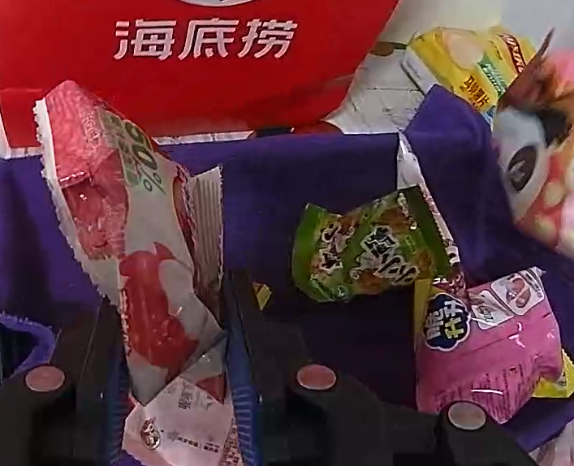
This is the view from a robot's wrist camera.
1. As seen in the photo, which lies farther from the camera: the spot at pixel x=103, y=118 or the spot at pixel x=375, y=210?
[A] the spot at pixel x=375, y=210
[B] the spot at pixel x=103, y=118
A
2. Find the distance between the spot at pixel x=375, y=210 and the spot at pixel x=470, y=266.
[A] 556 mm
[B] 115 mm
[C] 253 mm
B
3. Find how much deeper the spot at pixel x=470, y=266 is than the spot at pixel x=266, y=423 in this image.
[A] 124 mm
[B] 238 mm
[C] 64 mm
B
